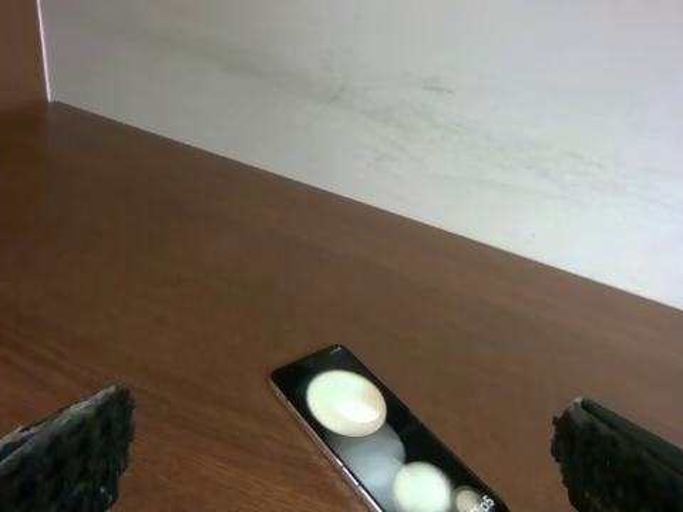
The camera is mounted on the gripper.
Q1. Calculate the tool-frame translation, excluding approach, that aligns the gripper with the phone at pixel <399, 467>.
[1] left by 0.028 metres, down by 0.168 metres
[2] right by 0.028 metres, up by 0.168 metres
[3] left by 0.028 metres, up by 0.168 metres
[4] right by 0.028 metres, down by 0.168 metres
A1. 4

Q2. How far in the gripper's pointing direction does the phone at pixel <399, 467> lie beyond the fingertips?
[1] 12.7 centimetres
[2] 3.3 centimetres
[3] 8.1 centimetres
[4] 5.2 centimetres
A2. 1

